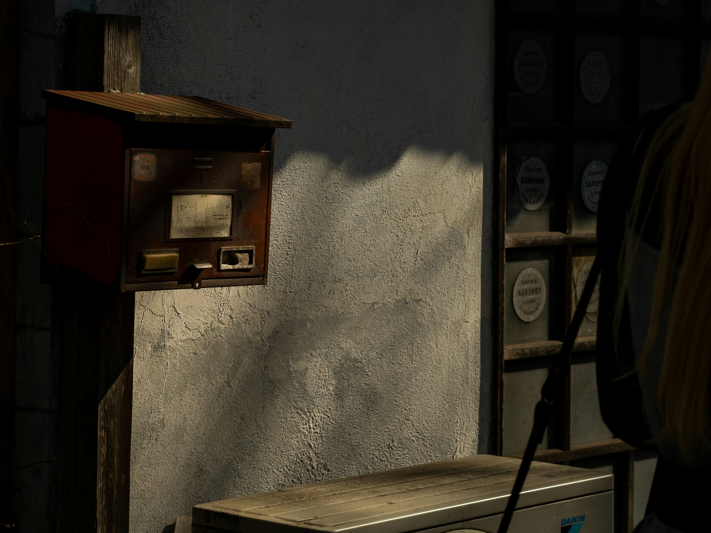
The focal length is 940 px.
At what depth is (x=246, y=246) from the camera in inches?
93.9

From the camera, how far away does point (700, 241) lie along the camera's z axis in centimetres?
114

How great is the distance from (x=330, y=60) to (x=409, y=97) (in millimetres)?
361

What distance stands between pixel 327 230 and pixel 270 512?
1031 mm

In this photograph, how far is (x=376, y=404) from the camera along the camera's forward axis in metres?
3.34

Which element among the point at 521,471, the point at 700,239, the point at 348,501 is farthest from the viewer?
the point at 348,501

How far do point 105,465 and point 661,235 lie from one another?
5.36 feet

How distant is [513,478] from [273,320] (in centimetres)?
91

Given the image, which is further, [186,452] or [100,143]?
[186,452]

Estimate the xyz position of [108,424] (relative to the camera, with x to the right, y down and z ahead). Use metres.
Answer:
(-0.62, 0.40, 2.38)

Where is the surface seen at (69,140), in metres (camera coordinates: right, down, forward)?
(-0.67, -0.30, 2.22)

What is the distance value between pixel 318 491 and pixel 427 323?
2.97 feet

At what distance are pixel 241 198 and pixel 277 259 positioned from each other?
73 centimetres

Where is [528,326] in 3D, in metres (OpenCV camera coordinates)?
(0.71, 0.25, 3.85)

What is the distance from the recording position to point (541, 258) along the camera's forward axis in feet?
12.7

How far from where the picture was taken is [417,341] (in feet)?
11.3

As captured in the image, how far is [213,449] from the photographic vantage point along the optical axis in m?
2.97

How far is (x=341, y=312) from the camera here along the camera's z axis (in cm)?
324

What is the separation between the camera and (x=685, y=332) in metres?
1.15

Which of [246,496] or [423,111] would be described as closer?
[246,496]

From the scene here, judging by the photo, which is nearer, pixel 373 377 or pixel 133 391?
pixel 133 391

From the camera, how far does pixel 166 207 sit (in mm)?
2213

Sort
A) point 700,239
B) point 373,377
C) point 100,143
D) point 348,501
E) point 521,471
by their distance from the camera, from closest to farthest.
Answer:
point 700,239 < point 521,471 < point 100,143 < point 348,501 < point 373,377
